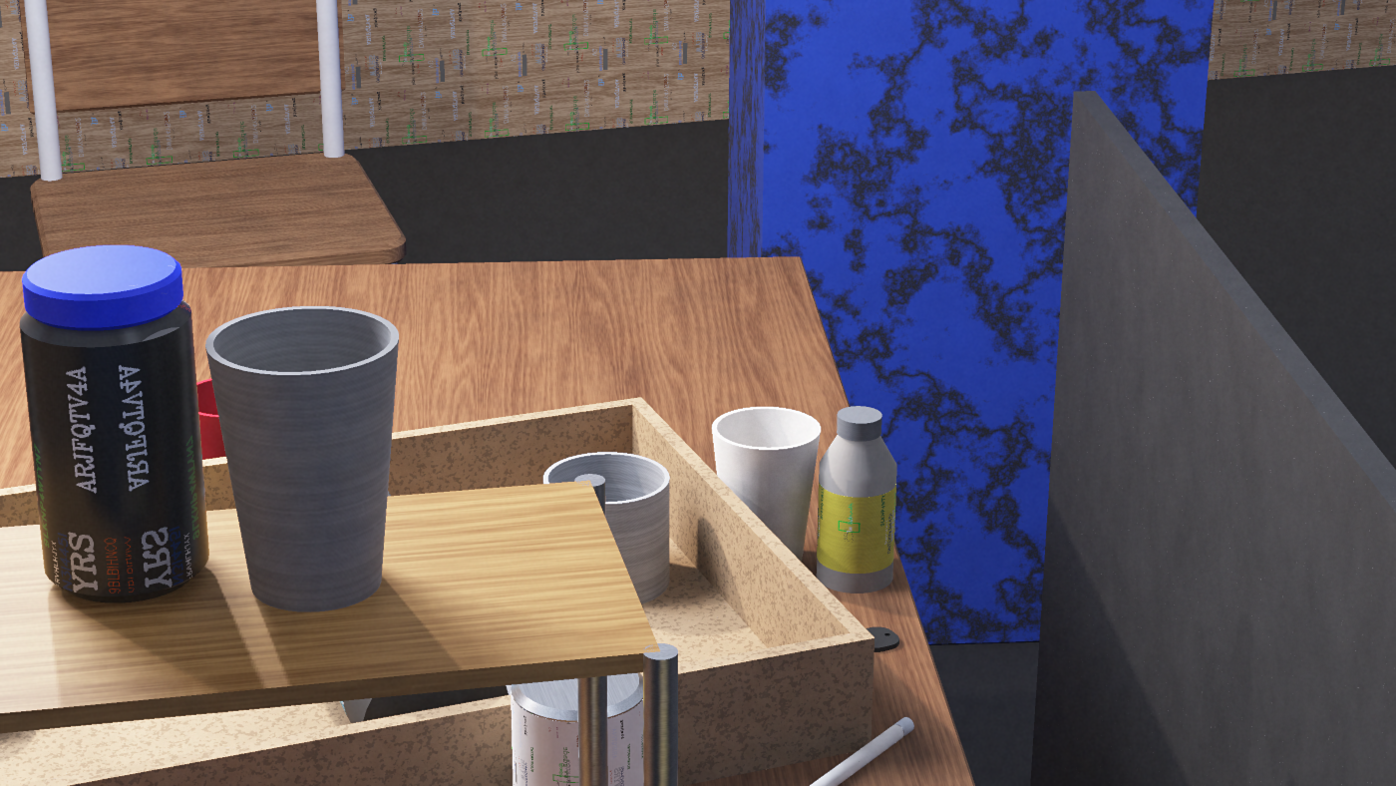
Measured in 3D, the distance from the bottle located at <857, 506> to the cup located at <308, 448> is 0.78 metres.
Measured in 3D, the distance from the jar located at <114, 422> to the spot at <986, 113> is 2.05 metres.
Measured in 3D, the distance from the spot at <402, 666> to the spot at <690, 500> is 0.79 metres.
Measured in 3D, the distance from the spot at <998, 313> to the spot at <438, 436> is 1.35 metres.
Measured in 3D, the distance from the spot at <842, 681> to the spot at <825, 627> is 0.05 metres.
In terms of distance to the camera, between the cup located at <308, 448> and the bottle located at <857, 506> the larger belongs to the bottle.
